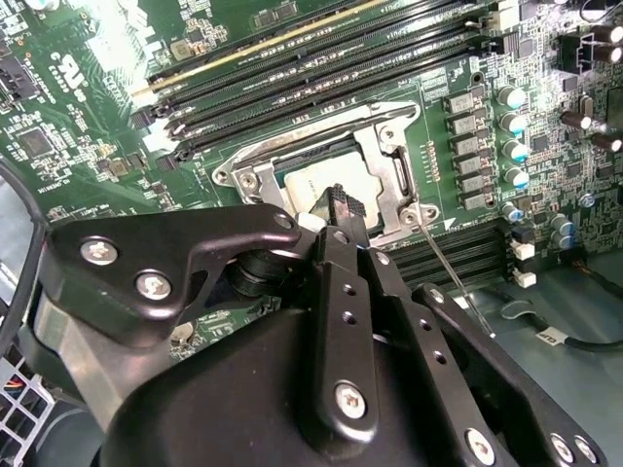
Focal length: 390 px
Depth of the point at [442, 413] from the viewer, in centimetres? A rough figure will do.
About 7 centimetres.
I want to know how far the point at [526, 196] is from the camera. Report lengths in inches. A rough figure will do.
It's roughly 8 inches from the lens.
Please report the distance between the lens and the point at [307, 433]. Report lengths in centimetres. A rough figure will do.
Close to 6 centimetres.
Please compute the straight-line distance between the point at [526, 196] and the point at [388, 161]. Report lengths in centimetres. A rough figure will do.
It's about 8 centimetres.
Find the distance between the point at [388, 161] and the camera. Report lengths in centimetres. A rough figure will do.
18 centimetres or so.
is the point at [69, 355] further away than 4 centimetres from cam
yes
